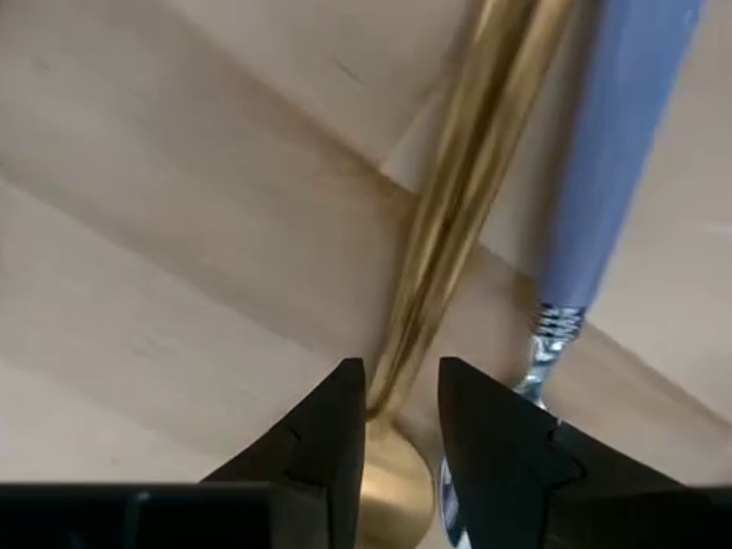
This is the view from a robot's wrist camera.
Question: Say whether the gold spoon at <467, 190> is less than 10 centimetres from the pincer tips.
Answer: Yes.

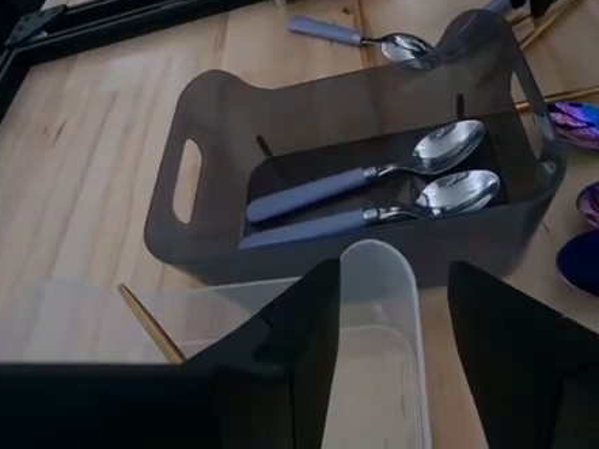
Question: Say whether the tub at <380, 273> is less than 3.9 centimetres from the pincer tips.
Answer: No.

